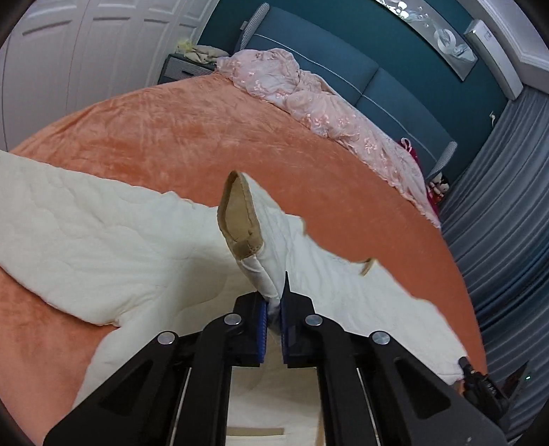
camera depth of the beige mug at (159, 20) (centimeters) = not visible
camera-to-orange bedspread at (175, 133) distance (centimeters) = 42.4
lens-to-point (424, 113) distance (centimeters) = 127.8
